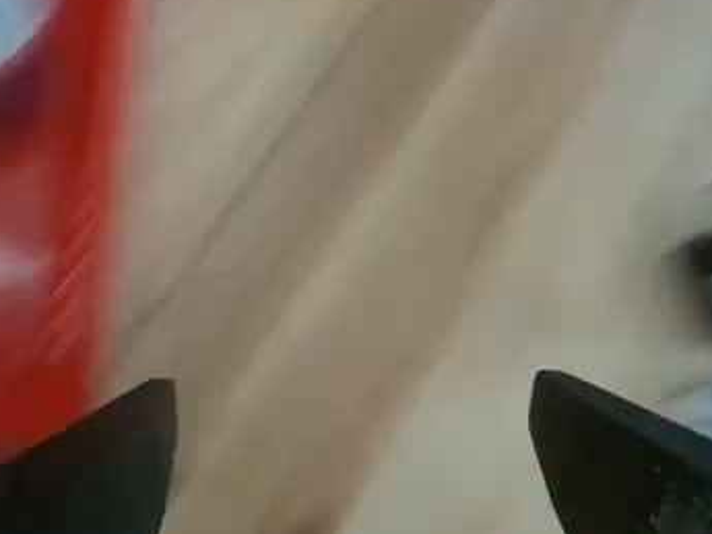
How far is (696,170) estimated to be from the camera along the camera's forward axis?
265 mm

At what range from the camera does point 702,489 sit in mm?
71

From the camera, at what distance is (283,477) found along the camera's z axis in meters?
0.182

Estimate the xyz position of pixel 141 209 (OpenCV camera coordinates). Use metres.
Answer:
(-0.059, -0.016, 0.180)

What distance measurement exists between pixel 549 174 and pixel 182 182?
0.126 meters

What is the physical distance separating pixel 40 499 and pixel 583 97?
0.767ft

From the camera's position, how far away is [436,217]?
21.7cm

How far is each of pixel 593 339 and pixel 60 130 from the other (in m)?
0.180

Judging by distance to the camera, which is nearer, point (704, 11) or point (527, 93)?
point (527, 93)

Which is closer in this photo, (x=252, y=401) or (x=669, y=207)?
(x=252, y=401)

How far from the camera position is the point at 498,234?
0.225 metres

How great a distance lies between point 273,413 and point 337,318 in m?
0.033

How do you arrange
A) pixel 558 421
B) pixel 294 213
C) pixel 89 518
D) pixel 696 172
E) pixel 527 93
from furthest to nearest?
1. pixel 696 172
2. pixel 527 93
3. pixel 294 213
4. pixel 558 421
5. pixel 89 518

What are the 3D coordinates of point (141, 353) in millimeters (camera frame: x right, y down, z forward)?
(-57, 23, 174)

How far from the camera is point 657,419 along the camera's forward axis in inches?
3.49

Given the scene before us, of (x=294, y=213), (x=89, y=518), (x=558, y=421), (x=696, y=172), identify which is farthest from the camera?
(x=696, y=172)

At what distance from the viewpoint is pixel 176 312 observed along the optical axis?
7.05 inches

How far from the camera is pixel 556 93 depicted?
9.64 inches

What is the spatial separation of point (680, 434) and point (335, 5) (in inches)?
6.90

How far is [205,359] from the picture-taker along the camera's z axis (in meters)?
0.180

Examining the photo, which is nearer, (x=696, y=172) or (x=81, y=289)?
(x=81, y=289)

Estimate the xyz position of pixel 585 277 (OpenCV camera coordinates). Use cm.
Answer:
(7.8, 0.4, 23.5)
